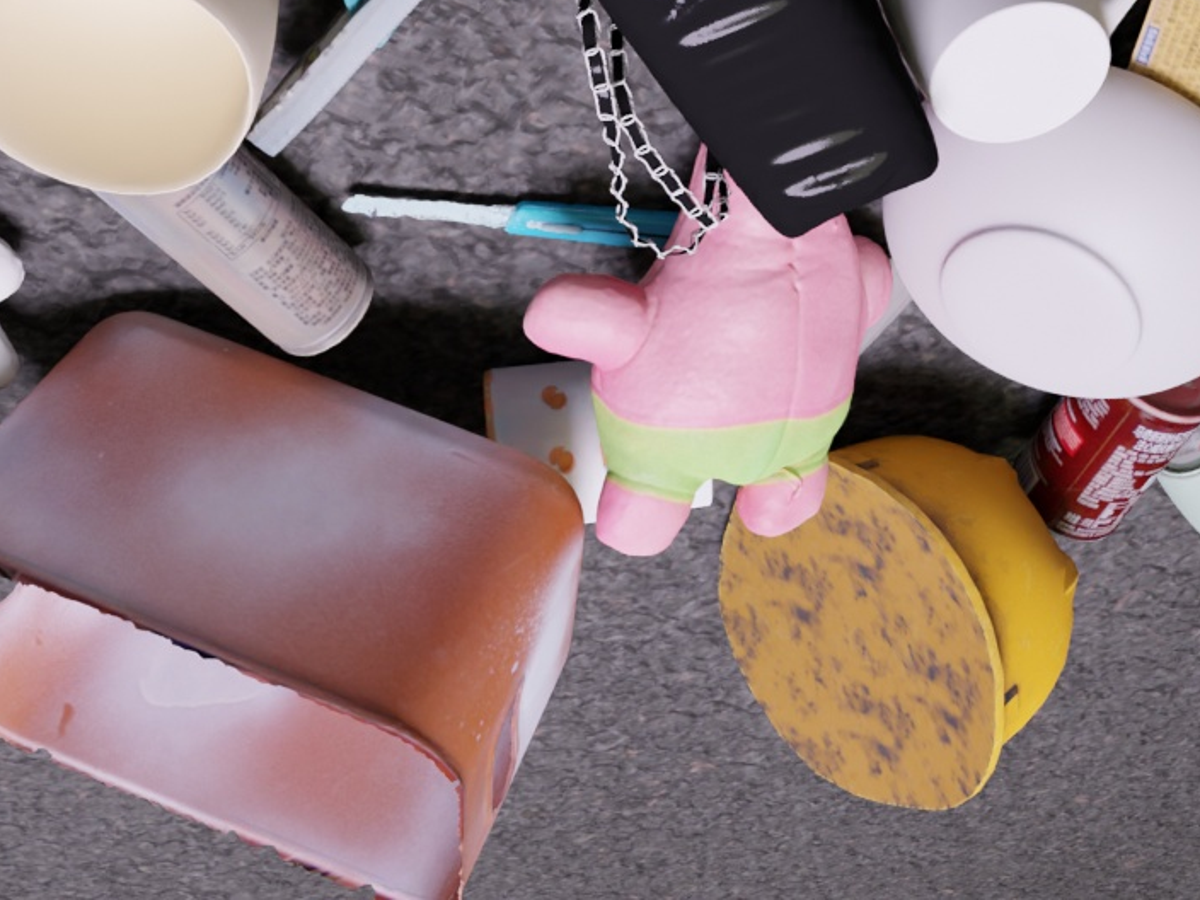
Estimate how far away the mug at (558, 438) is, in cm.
78.0
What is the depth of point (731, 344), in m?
0.639
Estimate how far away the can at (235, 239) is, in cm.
64.9
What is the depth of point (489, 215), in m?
0.699
